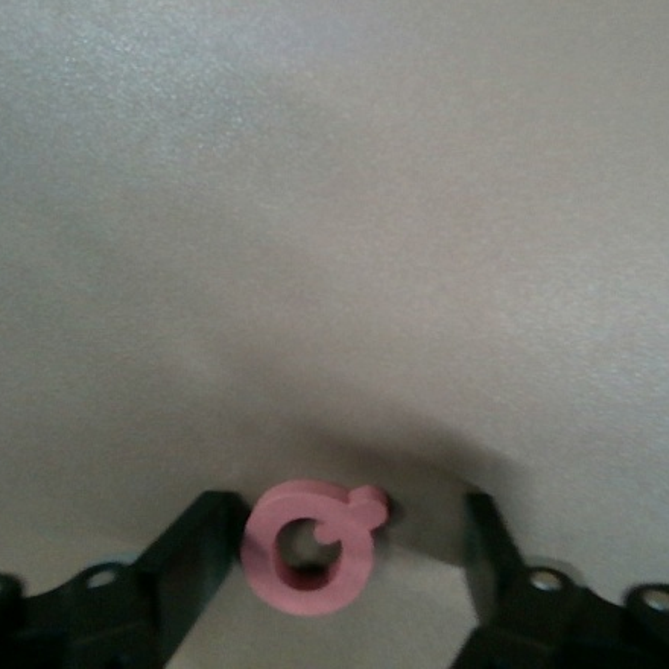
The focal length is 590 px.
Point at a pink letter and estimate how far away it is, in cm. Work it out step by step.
Position in the image: (345, 516)
Endpoints: (305, 614), (319, 481)
Size in the image = sqrt((319 - 305)^2 + (614 - 481)^2) = 134 px
Actual size: about 3.3 cm
Distance from the camera = focal length * actual size / size in the image = 590 * 3.3 / 134 = 14.5 cm
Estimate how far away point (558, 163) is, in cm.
13.9
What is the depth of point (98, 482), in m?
0.147
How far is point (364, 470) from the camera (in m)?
0.147
